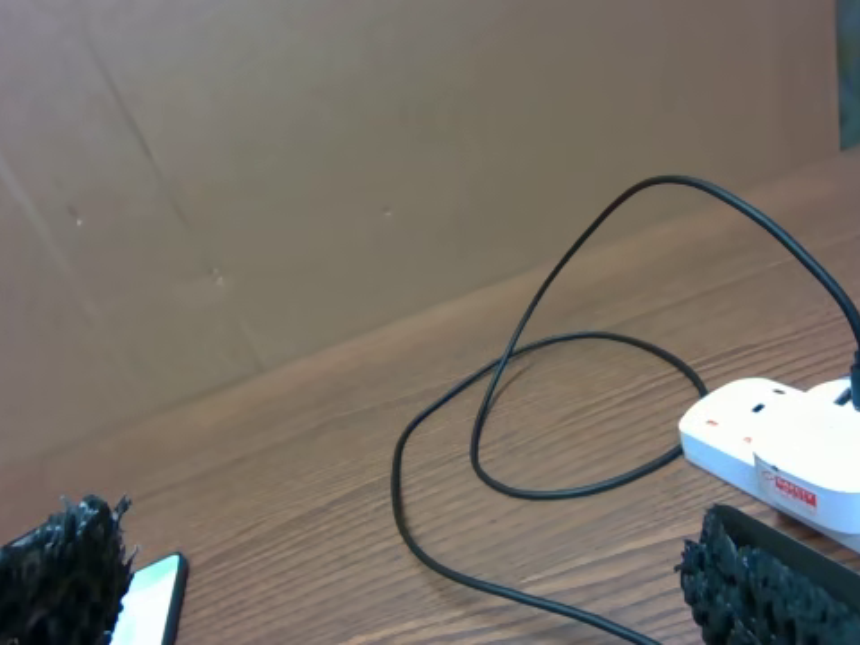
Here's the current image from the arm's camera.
How much more must the gripper move forward for its fingers to be level with the phone at x=154, y=599, in cm?
Answer:
19.5
Move the end effector until it points at the phone at x=154, y=599 — how far in each direction, sideways and vertical, in cm? Positive means left and up.
Answer:
+17.3, -25.2
How far should you strafe to line up with the white adapter at x=859, y=472, in cm? Count left as positive.
Answer:
-17.3
